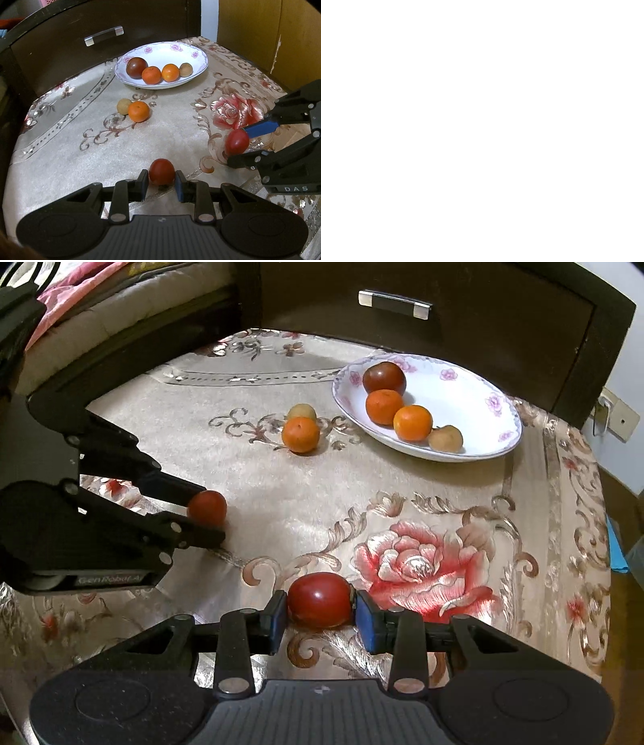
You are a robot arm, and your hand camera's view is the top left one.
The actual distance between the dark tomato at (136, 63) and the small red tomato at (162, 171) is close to 20 centimetres.
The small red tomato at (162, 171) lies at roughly 14 centimetres from the camera.
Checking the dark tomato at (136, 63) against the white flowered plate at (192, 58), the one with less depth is the dark tomato.
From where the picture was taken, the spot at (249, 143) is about 18 centimetres away.
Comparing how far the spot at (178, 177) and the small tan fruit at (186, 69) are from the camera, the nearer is the spot at (178, 177).
